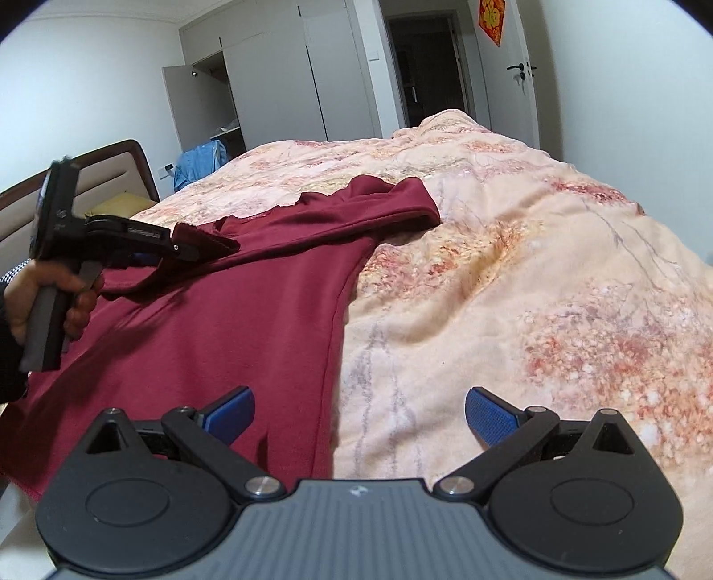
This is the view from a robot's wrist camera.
Q: Which is nearer to us in this shot, point (468, 63) or point (190, 55)?
A: point (190, 55)
Q: Let me know the depth of point (280, 146). [m]
A: 1.61m
Q: dist point (473, 127) to point (370, 351)? [m]
A: 1.01m
